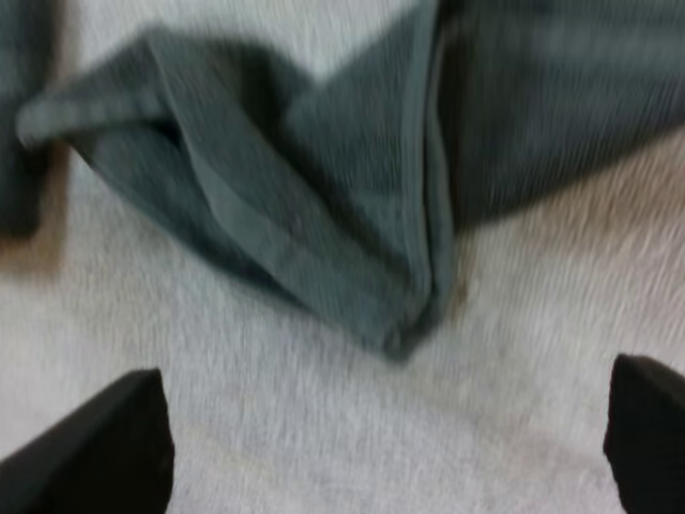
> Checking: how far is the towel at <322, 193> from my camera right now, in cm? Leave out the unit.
28.5
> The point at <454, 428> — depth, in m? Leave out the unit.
0.283
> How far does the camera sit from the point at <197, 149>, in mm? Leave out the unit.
288
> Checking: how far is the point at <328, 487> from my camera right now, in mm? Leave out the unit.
318
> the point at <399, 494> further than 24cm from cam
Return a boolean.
True
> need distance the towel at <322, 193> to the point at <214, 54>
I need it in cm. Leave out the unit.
8.8
